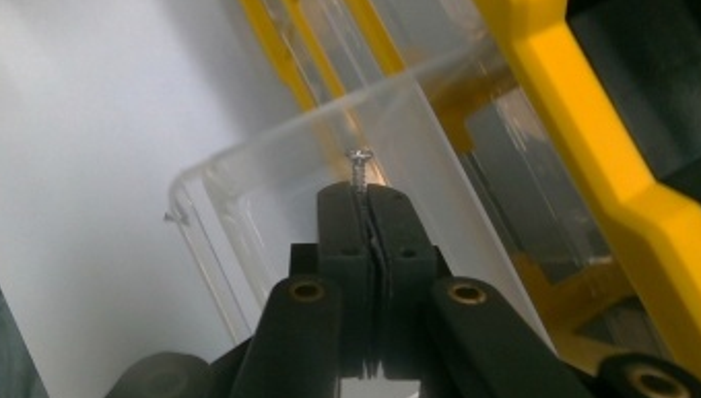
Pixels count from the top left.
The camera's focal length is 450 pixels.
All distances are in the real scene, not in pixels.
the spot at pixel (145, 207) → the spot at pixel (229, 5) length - 0.21 metres
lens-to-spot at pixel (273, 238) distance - 0.40 metres
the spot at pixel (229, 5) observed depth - 0.42 metres
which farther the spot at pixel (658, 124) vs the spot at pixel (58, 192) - the spot at pixel (58, 192)
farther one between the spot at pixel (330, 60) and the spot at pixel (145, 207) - the spot at pixel (145, 207)
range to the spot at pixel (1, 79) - 0.38 metres
